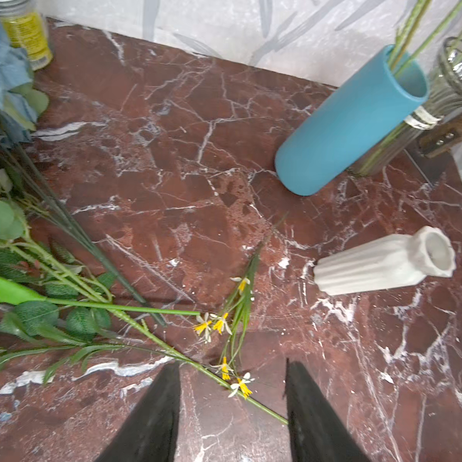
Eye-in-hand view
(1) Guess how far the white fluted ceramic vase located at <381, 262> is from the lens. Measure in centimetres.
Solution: 30.9 cm from the camera.
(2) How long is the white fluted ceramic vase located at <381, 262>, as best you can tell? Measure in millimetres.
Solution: Maybe 181 mm.
